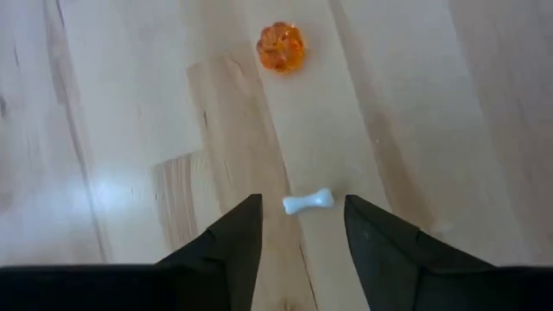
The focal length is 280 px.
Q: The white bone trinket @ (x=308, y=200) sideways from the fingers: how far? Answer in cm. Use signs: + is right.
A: 0.4
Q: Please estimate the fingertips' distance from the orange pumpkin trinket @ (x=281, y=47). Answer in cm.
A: 7.7
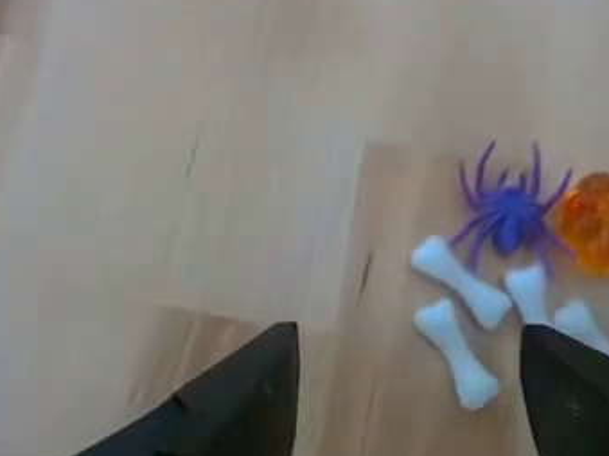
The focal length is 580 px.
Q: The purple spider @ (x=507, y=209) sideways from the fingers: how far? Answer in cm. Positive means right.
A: 2.5
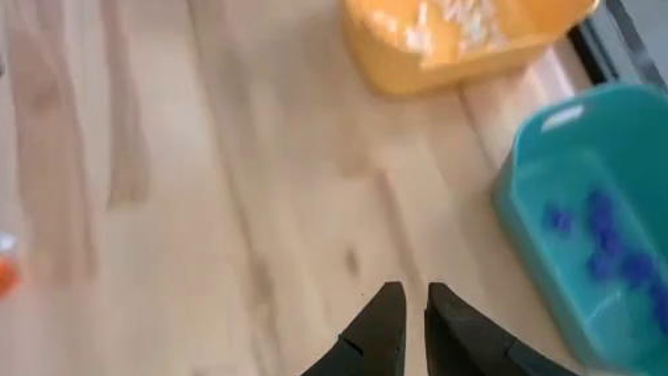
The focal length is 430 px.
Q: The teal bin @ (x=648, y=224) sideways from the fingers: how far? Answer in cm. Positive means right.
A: 21.6
